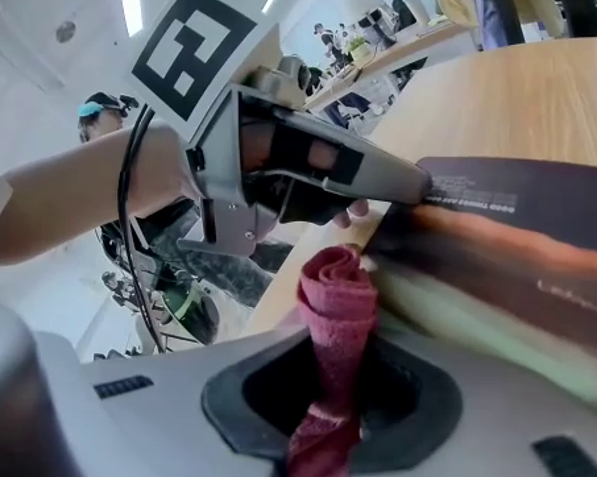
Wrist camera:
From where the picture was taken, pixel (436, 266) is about 9.5 centimeters away.
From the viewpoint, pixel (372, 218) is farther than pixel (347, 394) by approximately 7.4 centimeters.
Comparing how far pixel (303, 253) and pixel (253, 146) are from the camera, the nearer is pixel (253, 146).
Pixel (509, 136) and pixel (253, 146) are 18.5 centimeters apart.
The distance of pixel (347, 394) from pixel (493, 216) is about 12.7 centimeters.
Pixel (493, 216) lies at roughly 7.9 centimeters from the camera.
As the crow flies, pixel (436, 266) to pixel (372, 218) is 7.3 centimeters.
